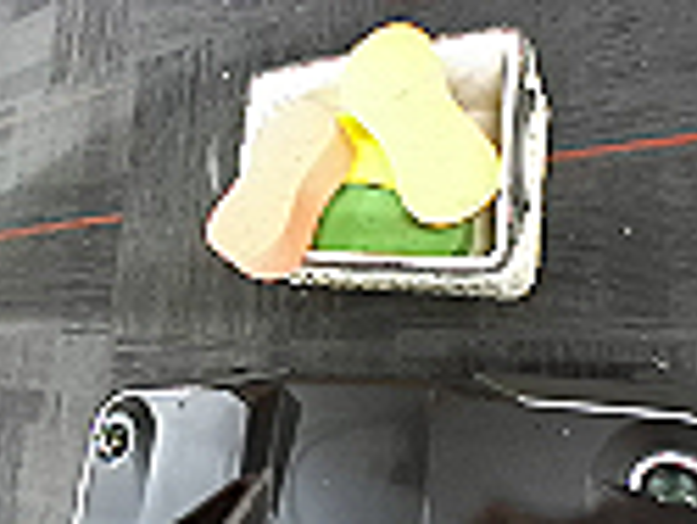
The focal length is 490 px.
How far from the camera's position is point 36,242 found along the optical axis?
3.805 feet

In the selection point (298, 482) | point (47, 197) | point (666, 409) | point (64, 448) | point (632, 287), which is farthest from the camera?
point (47, 197)

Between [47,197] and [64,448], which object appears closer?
[64,448]

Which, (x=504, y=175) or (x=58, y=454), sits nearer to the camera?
(x=504, y=175)

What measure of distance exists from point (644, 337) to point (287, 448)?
436 mm

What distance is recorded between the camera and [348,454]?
0.48m

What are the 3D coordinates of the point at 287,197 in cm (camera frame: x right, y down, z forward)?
(-7.2, -7.5, 56.9)

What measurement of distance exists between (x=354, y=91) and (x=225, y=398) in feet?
1.20

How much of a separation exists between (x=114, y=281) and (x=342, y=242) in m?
0.58

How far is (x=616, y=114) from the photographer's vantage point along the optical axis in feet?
2.11

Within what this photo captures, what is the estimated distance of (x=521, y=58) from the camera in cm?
53.2

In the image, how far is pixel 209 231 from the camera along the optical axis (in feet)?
1.96

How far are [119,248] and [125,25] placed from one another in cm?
55.4

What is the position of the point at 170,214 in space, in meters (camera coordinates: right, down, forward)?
(-0.359, -0.095, 0.976)

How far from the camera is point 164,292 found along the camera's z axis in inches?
37.15

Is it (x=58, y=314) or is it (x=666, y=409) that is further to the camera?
(x=58, y=314)

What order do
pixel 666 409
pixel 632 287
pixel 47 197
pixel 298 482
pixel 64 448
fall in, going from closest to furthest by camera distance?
pixel 666 409 → pixel 298 482 → pixel 632 287 → pixel 64 448 → pixel 47 197

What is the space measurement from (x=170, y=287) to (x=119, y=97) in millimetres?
498

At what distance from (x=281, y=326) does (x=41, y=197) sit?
787 mm

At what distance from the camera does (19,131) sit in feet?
4.22

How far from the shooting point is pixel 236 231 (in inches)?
22.76

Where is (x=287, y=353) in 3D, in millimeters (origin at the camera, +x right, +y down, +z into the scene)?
(-101, 151, 799)

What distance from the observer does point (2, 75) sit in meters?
1.38
